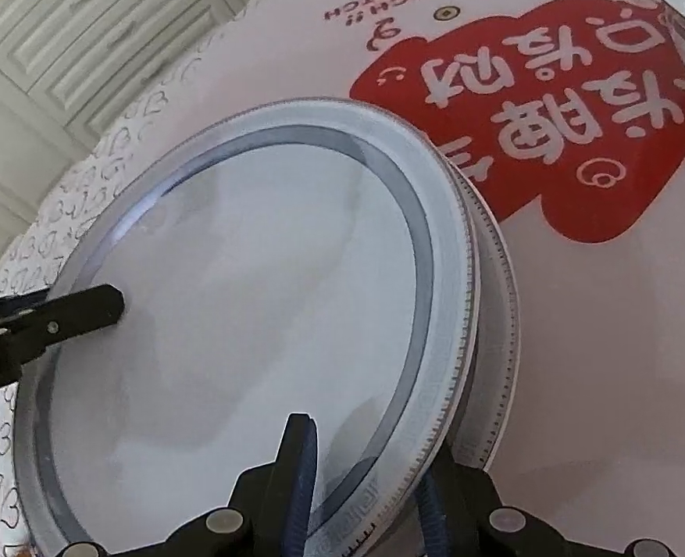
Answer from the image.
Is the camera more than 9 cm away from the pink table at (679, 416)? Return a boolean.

true

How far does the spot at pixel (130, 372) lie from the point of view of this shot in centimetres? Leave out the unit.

18.2

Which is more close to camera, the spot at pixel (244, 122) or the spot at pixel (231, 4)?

spot at pixel (244, 122)

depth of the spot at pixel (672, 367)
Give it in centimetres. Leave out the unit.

12.7

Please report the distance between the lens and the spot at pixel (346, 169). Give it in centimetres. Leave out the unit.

16.5

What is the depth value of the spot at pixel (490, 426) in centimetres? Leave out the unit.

11.7

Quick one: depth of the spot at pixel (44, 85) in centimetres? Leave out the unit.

130.9

